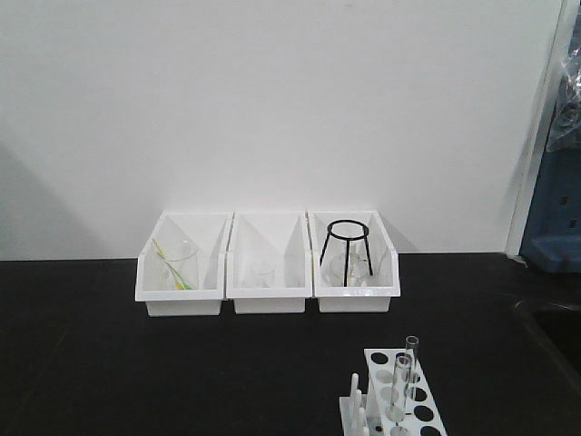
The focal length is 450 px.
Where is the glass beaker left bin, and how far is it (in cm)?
(173, 260), 98.6 cm
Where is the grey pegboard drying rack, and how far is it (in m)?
(551, 236), 0.988 m
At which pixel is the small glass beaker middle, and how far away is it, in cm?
(260, 277), 91.7 cm
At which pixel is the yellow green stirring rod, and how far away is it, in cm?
(180, 284), 90.2 cm
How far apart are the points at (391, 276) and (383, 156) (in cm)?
26.1
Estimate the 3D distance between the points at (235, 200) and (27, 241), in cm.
47.1
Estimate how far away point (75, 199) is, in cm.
96.5
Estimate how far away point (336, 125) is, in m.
0.905
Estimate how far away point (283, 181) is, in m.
0.956
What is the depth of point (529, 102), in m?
0.899
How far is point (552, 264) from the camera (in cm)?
92.4
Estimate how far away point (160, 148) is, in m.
0.911
